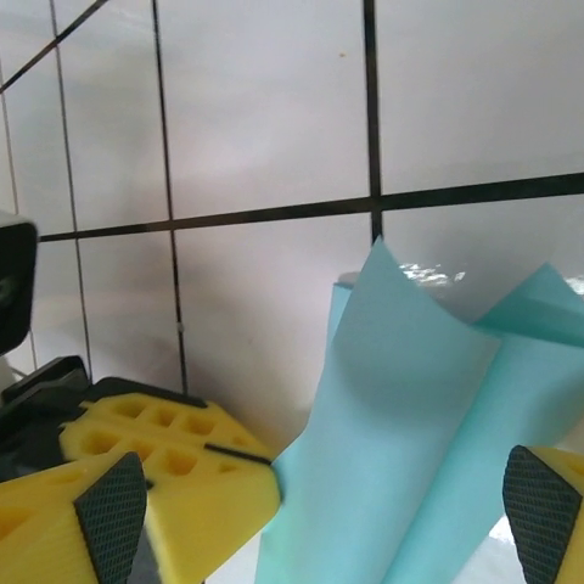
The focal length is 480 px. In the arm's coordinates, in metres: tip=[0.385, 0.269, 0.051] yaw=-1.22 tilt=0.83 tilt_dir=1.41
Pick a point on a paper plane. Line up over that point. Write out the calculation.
Paper plane: at (436, 402)
Spot straight below the gripper: (411, 431)
Offset right in the image ≈ 0.006 m
Offset up in the image ≈ 0.007 m
Image right, in the arm's axes = (cos(yaw), sin(yaw)) = (cos(-1.22), sin(-1.22)) = (0.344, -0.939)
Image up, in the arm's axes = (-sin(yaw), cos(yaw)) = (0.939, 0.344)
Move = offset right · image right + offset up · image up = 0.006 · (0.344, -0.939) + 0.007 · (0.939, 0.344) = (0.009, -0.003) m
Goal = tip + move = (0.385, 0.269) + (0.009, -0.003) = (0.394, 0.266) m
Distance to move = √(0.009² + (-0.003)²) = 0.009 m
Lined up before moving (within 0.02 m)? 0.009 < 0.02, so yes
